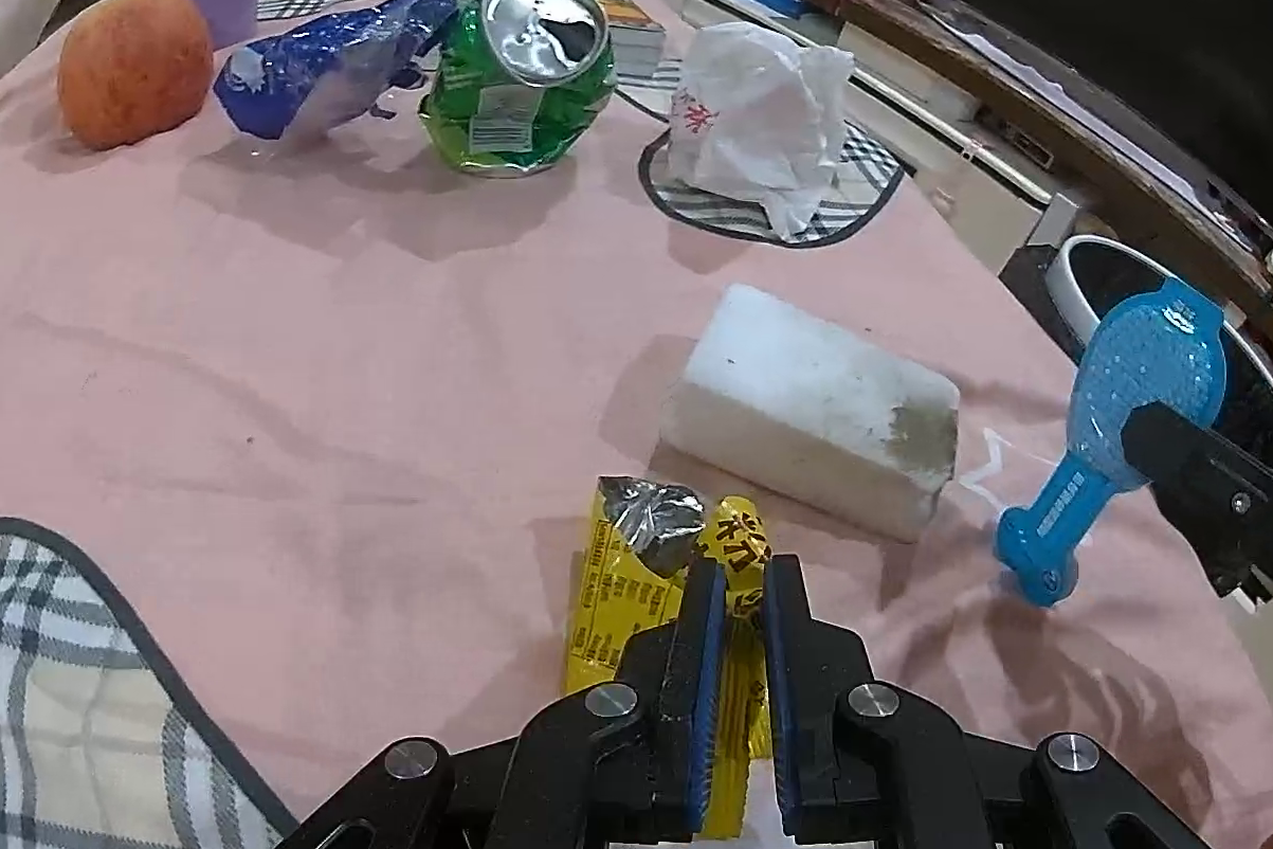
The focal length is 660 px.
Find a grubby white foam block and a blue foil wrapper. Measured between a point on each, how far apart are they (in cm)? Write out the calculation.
Grubby white foam block: pixel (810, 415), depth ≈ 16.7 cm
Blue foil wrapper: pixel (333, 71), depth ≈ 18.2 cm
Offset across the image ≈ 20.7 cm
Depth offset = 18.2 − 16.7 = 1.5 cm
Straight-line distance = √(offset across the image² + depth offset²) = √(20.7² + 1.5²) = 20.8 cm
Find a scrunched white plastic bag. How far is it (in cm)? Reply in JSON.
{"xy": [757, 119], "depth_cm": 24.6}
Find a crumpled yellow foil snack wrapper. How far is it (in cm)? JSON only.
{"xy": [630, 595], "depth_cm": 13.2}
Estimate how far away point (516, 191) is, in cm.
24.4
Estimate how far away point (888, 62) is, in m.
1.126
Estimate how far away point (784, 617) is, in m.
0.096
